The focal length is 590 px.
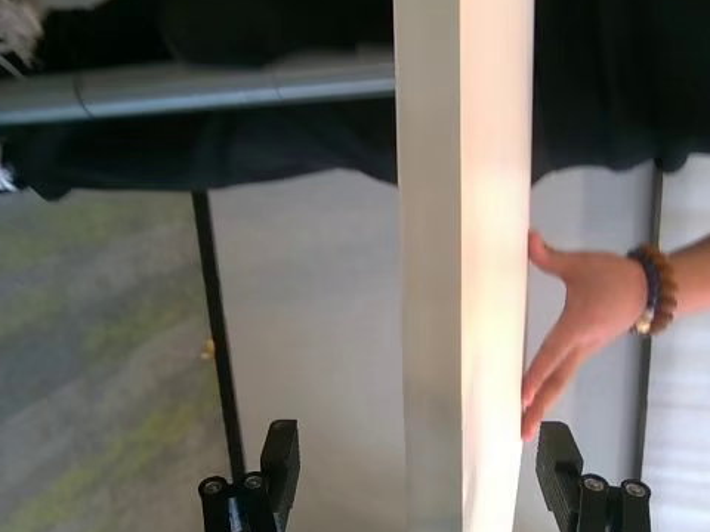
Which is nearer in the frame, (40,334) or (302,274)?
(40,334)

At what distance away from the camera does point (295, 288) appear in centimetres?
135.2

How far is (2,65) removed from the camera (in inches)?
33.41

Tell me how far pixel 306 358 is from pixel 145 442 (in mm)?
393

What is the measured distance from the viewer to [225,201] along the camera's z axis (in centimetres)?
135.2

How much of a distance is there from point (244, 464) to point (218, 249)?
585 mm

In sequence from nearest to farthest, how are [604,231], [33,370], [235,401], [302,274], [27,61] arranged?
[27,61] < [33,370] < [604,231] < [302,274] < [235,401]

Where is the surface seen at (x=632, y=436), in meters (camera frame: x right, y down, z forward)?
(0.586, 0.361, 1.196)

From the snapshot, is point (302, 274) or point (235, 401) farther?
point (235, 401)

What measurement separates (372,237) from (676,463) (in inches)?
31.44

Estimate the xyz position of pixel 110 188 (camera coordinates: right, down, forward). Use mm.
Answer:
(-326, -103, 794)

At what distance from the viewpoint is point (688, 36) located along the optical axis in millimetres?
466

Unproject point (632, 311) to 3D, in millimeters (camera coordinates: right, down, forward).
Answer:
(215, 35, 443)

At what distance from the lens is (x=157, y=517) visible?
1.26 meters

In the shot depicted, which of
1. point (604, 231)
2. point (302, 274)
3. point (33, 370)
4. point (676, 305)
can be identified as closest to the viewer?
point (676, 305)

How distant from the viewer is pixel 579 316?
17.47 inches

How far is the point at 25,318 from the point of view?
95.1 cm

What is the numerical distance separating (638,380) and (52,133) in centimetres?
112.1

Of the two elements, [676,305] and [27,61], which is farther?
[27,61]

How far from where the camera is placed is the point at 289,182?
1288mm

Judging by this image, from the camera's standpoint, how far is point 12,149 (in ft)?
2.57

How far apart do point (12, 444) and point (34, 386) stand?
0.306 feet

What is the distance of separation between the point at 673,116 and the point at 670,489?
100.1 centimetres
